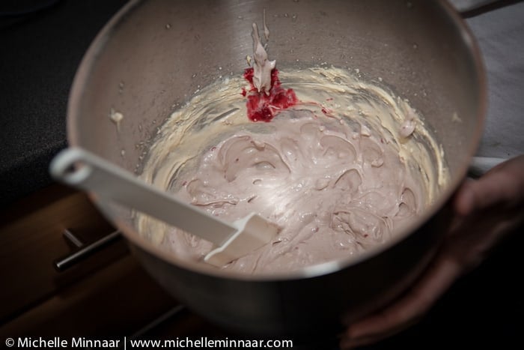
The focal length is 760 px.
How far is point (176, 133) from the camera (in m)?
0.660
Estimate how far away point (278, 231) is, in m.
0.655
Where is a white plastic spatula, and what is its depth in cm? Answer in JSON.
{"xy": [162, 206], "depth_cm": 52.4}
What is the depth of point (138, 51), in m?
0.573
